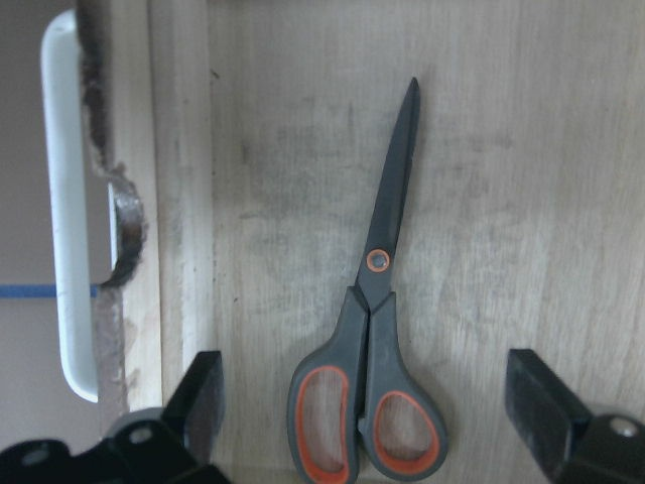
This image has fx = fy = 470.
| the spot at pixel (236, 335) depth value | 23.3 centimetres |
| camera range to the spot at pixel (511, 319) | 21.8 centimetres |
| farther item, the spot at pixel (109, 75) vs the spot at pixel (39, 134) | the spot at pixel (39, 134) |
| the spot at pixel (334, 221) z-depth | 22.0 centimetres |
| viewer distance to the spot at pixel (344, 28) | 20.6 centimetres |
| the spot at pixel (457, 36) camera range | 20.2 centimetres |
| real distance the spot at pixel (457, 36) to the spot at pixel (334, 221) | 9.6 centimetres |
